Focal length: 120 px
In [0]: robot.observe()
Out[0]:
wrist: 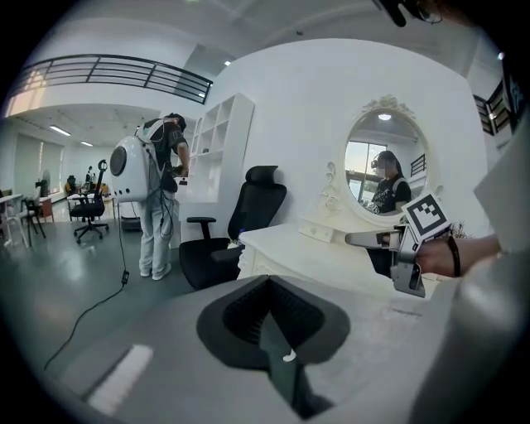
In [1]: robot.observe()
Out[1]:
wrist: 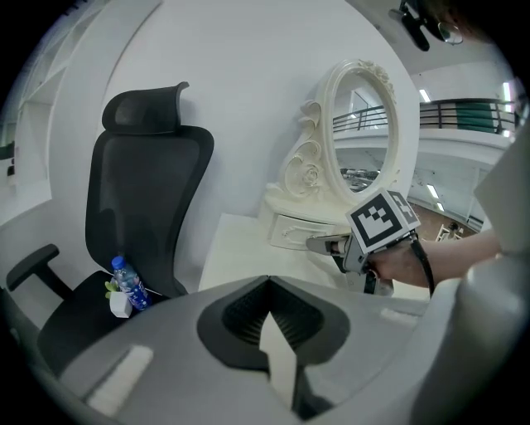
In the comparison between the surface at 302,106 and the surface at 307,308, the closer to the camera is the surface at 307,308.
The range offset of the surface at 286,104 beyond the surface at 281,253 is 0.092 metres.
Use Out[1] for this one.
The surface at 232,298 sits 0.067 metres from the camera.
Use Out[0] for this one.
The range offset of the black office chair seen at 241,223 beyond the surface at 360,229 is 0.463 metres.
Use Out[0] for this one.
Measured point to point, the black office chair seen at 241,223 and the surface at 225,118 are 1.168 metres apart.
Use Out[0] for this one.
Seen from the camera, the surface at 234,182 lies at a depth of 1.243 metres.
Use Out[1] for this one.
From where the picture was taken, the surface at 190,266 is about 0.473 metres away.
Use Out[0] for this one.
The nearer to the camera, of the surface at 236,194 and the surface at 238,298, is the surface at 238,298.
